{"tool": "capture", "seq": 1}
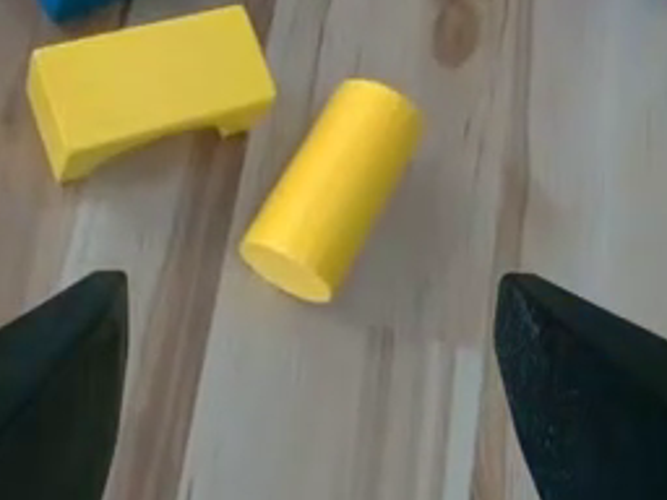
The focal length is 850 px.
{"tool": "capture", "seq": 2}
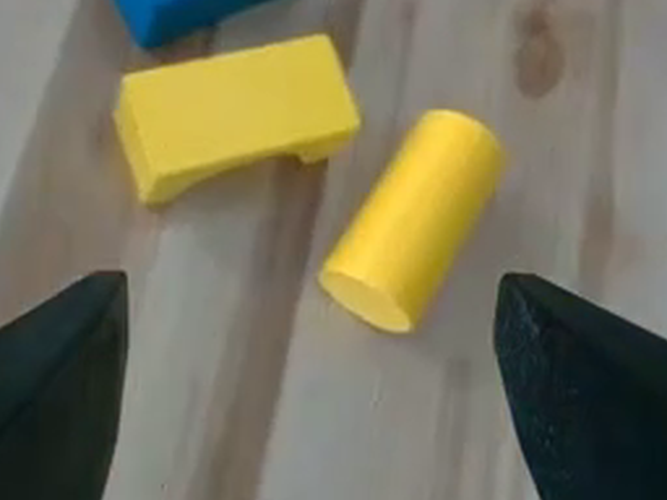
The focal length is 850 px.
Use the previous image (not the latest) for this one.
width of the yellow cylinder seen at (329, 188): 2.9 centimetres
